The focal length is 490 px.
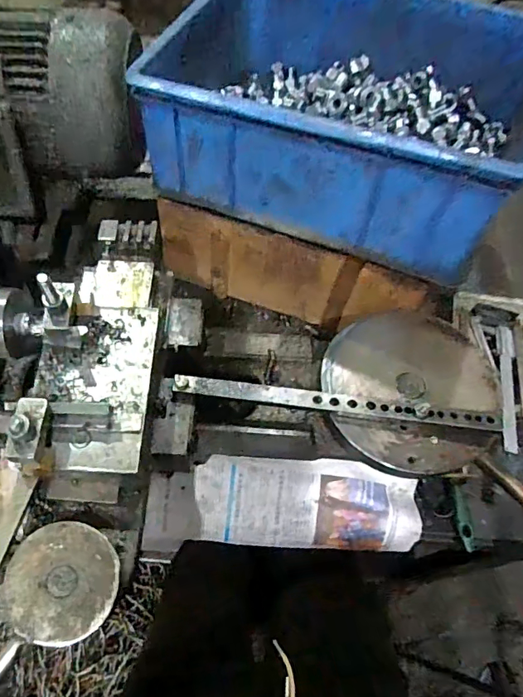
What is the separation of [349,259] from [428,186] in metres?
0.14

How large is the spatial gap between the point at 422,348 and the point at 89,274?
0.39 m

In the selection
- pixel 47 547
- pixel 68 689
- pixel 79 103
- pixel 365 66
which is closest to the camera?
pixel 47 547

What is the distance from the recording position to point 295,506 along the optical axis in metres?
0.58

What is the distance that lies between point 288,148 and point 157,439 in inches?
12.78

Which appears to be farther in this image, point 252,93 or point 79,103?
point 252,93

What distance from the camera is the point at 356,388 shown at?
540mm

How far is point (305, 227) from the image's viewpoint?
1.924 ft

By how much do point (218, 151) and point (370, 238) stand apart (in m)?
0.19

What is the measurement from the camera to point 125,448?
1.404 ft

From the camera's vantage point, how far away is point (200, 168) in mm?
577

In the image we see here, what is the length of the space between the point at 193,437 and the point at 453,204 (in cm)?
33.9

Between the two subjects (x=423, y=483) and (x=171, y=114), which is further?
(x=423, y=483)

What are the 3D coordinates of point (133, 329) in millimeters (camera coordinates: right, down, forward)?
(-132, -18, 490)

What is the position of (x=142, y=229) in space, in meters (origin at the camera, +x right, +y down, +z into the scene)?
(-0.145, -0.140, 0.588)

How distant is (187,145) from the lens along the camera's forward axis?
558mm

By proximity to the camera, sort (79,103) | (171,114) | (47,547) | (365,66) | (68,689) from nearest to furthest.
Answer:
(47,547)
(171,114)
(79,103)
(365,66)
(68,689)

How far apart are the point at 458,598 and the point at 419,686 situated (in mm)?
228

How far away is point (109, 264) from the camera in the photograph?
1.906 ft

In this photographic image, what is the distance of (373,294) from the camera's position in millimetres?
639

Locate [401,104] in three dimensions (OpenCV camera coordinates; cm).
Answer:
(15.5, -27.3, 60.8)

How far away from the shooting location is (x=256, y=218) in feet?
1.97

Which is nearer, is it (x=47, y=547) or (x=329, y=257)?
(x=47, y=547)
